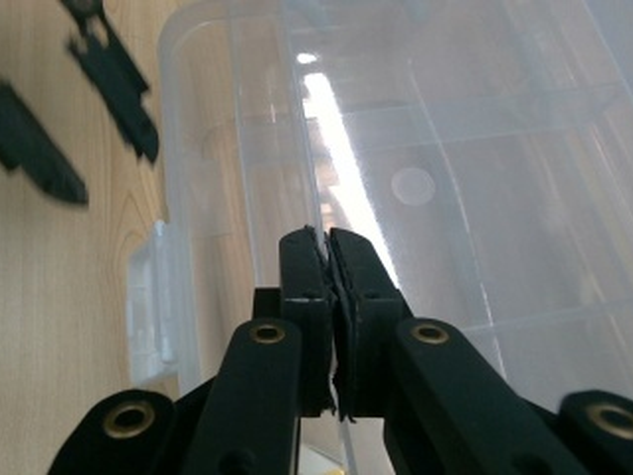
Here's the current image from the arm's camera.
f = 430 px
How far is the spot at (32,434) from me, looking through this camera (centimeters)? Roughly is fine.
23
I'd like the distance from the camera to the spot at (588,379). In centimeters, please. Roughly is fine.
25
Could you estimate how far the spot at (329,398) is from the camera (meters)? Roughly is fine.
0.08
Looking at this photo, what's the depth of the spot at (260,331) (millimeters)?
74
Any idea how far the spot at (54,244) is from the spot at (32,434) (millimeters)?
119
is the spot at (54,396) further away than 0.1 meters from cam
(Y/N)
Y.
